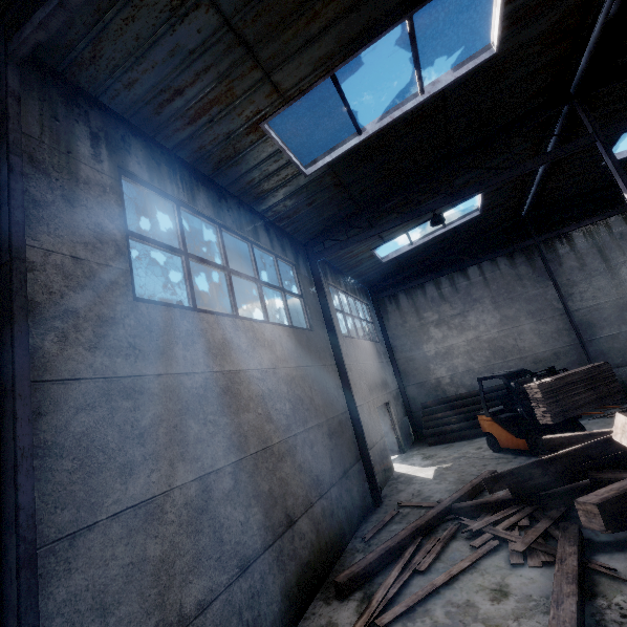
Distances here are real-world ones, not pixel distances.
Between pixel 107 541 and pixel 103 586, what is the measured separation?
0.33 m

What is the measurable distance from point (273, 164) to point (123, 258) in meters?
4.12

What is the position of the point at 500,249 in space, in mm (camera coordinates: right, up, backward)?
(8954, 3079, -15902)

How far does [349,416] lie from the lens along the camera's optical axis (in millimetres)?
9626

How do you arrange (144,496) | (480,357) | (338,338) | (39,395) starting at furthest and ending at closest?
1. (480,357)
2. (338,338)
3. (144,496)
4. (39,395)

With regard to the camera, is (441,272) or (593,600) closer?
(593,600)

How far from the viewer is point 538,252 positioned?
50.0 feet

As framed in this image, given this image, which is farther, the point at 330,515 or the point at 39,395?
the point at 330,515

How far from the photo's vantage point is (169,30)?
14.3 feet

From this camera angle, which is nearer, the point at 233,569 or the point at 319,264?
the point at 233,569

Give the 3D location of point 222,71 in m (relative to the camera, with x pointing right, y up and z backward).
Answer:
(-1.37, 3.67, -5.05)

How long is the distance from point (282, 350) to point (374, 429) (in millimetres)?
5727

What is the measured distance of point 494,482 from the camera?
18.1 feet

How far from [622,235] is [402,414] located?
12.1 meters

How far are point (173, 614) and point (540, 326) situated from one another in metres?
16.4

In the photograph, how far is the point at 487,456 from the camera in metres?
10.7

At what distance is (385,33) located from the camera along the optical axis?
17.4 ft

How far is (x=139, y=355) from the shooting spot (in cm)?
409

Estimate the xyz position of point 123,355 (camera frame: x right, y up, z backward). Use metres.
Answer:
(-2.19, -0.49, -3.89)

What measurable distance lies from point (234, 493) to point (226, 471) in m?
0.32

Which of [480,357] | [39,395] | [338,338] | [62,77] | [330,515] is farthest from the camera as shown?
[480,357]

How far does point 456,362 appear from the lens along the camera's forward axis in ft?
52.9

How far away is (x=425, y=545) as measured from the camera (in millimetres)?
6173
